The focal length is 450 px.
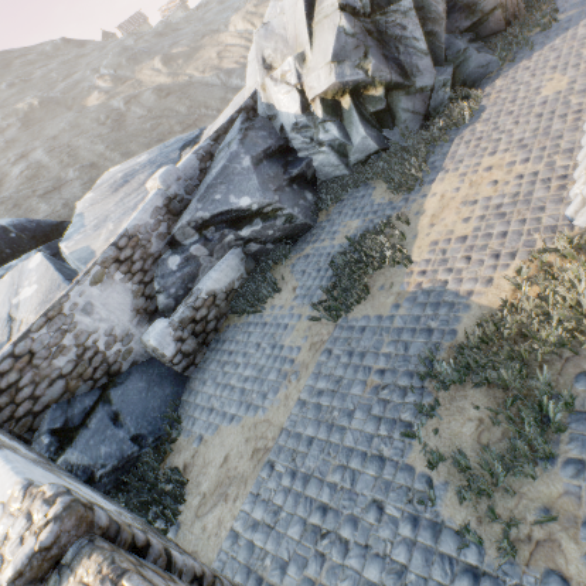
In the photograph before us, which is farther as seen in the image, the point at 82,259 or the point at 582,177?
the point at 82,259

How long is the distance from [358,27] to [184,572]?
38.0ft

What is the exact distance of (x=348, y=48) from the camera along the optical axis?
35.5 ft

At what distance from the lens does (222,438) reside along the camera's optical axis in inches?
325

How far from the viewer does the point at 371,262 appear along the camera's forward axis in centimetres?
892

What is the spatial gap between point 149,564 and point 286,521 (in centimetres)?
290

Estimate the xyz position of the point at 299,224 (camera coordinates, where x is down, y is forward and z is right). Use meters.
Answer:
(-1.82, 11.40, 0.19)

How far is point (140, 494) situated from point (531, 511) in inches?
246

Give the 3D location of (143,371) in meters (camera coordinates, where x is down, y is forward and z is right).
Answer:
(1.60, 10.28, -3.18)

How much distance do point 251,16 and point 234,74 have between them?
14760 mm

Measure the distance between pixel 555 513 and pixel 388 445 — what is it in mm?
2098

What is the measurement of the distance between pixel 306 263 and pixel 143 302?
378 centimetres

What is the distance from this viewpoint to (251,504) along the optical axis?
6.90 metres

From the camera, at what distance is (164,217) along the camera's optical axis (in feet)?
36.3

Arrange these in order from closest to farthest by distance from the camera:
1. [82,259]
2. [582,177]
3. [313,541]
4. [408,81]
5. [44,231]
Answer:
1. [582,177]
2. [313,541]
3. [408,81]
4. [82,259]
5. [44,231]

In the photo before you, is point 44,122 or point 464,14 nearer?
point 464,14

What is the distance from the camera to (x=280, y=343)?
9048mm

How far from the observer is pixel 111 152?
41.6 m

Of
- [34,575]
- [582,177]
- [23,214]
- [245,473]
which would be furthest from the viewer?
[23,214]

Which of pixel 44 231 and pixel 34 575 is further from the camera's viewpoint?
pixel 44 231

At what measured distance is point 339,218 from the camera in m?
11.0

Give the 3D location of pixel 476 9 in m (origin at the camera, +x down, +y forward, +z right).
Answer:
(-8.17, 11.78, 5.27)

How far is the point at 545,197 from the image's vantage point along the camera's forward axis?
7.12 meters
